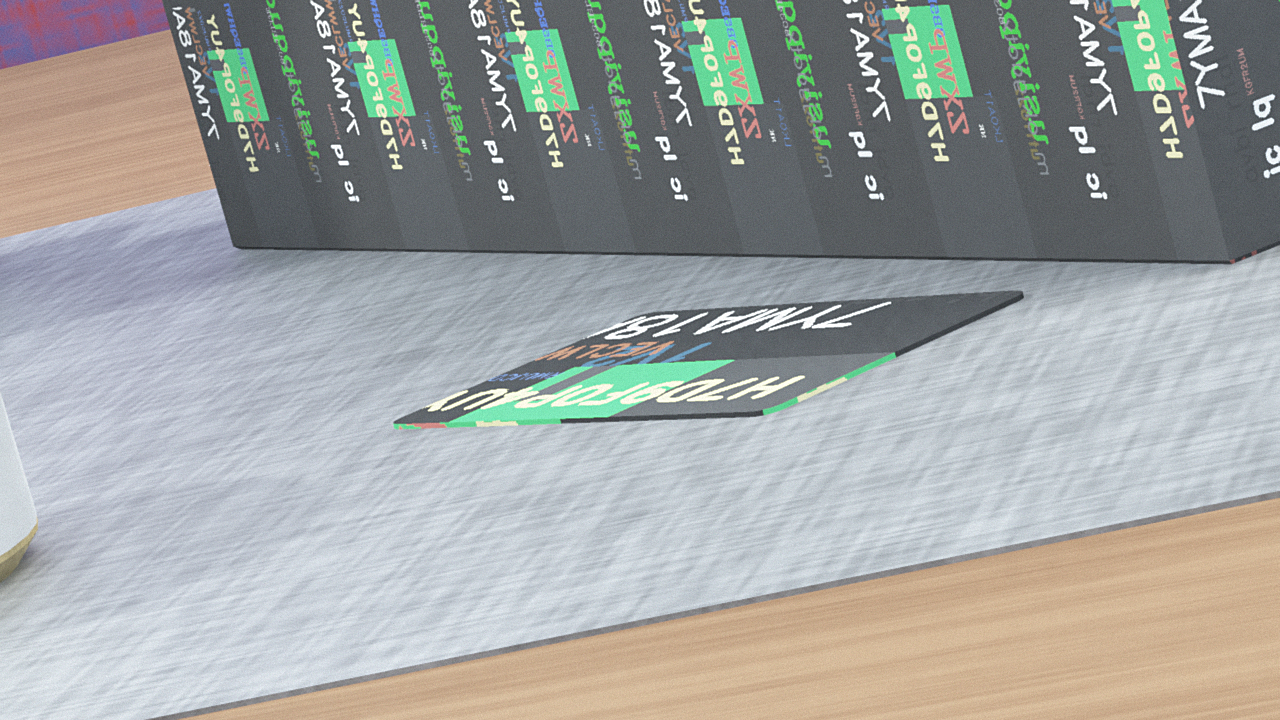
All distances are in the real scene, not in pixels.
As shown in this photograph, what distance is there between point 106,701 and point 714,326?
161 mm

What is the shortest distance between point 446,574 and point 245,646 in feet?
0.092

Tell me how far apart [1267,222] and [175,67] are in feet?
2.206

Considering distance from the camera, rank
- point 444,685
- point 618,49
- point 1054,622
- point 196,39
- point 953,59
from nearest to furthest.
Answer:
point 1054,622
point 444,685
point 953,59
point 618,49
point 196,39

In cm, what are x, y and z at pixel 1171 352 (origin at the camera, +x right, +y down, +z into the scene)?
(6.9, -0.1, 66.5)

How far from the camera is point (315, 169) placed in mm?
943

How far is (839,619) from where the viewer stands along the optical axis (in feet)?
1.895

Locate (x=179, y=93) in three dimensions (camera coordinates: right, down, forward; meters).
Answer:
(-0.116, -0.067, 1.285)

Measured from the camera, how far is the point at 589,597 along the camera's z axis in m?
0.618

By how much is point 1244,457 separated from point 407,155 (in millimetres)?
335

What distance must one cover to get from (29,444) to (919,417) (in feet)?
0.700

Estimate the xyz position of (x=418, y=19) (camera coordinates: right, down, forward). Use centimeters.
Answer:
(-3.9, -5.9, 88.9)

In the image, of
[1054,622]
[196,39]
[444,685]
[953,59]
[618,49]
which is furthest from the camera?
[196,39]

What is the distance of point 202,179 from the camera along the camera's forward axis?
1.108m

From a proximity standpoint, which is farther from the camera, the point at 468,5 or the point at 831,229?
the point at 468,5

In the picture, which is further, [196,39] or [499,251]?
[196,39]

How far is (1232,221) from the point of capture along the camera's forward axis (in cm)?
71.0

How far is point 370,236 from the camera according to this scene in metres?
0.933

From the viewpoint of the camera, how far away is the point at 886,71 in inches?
30.23

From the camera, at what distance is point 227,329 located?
2.929 feet

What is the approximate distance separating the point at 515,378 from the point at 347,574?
105 millimetres

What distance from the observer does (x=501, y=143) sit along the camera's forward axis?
0.878 metres
